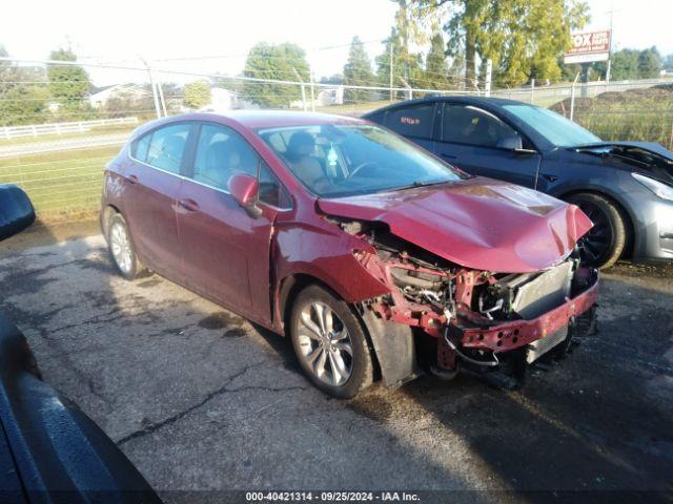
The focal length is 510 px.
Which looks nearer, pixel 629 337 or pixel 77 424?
pixel 77 424

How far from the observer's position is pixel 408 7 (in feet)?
63.8

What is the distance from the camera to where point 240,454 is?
2.69 meters

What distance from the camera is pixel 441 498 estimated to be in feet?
7.70

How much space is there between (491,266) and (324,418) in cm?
131

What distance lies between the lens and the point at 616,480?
2.44 m

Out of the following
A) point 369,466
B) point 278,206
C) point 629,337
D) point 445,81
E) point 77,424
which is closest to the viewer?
point 77,424

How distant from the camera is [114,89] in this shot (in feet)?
36.1

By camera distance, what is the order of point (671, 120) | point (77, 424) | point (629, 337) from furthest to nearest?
point (671, 120), point (629, 337), point (77, 424)

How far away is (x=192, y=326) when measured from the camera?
4273 millimetres

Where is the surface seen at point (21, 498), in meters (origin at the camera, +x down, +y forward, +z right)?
(0.53, 1.08, -0.67)

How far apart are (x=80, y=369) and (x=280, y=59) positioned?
73.4 ft

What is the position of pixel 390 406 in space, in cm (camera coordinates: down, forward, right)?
(94, 306, 33)

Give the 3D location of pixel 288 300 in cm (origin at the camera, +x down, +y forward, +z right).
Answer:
(32, 330, -31)

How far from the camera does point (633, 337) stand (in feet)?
12.6

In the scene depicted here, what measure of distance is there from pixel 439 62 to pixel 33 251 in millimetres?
17841

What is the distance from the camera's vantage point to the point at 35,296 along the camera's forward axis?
16.6 ft

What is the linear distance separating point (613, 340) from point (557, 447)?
151 cm

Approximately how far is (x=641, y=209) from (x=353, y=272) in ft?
11.9

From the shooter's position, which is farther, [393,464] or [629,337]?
[629,337]

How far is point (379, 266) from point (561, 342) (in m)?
1.23

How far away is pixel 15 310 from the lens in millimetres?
4723
